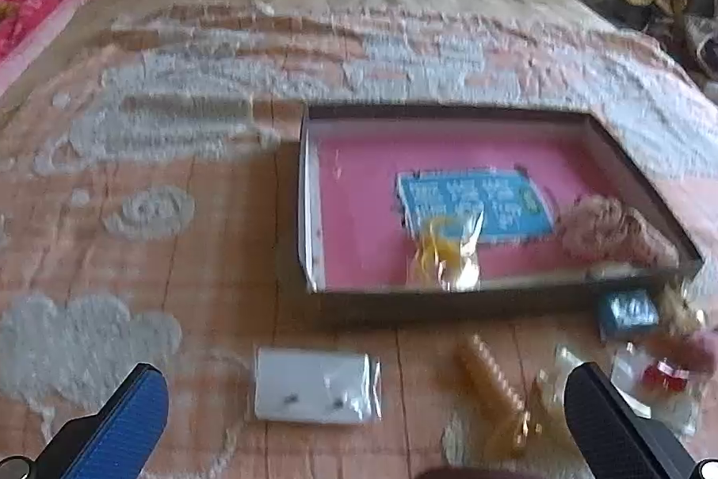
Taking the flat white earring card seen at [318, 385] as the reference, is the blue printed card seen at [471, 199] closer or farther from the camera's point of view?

Farther.

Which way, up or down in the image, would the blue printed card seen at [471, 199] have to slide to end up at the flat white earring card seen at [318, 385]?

Down.

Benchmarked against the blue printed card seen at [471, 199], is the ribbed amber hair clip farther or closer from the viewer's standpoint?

Closer.

